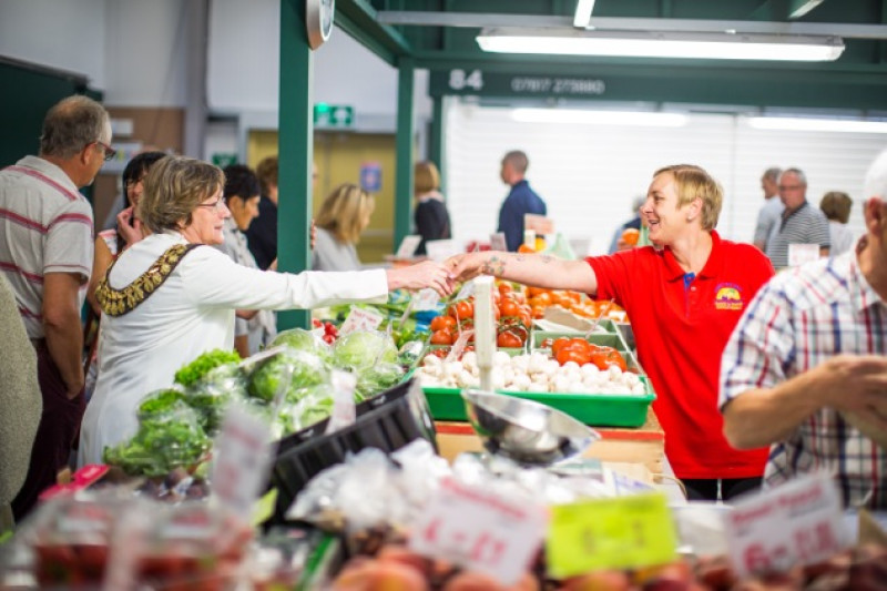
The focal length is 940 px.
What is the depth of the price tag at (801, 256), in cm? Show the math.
Edges: (787, 255), (820, 255)
Actual size ~ 29.2 cm
Size in the image = 820 - 787 = 33 px
Distance from the camera = focal length * actual size / size in the image = 940 * 29.2 / 33 = 831.8 cm
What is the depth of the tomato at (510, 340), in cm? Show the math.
Edges: (496, 340), (523, 340)
Actual size ~ 12.6 cm
Size in the image = 523 - 496 = 27 px
Distance from the camera = focal length * actual size / size in the image = 940 * 12.6 / 27 = 438.7 cm
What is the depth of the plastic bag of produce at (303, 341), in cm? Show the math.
Edges: (270, 342), (330, 353)
Actual size ~ 22.7 cm
Size in the image = sqrt((330 - 270)**2 + (353 - 342)**2) = 61 px
Distance from the camera = focal length * actual size / size in the image = 940 * 22.7 / 61 = 349.8 cm
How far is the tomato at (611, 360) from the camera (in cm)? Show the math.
Edges: (590, 358), (625, 360)
Actual size ~ 13.7 cm
Size in the image = sqrt((625 - 590)**2 + (360 - 358)**2) = 35 px
Distance from the camera = focal length * actual size / size in the image = 940 * 13.7 / 35 = 367.9 cm
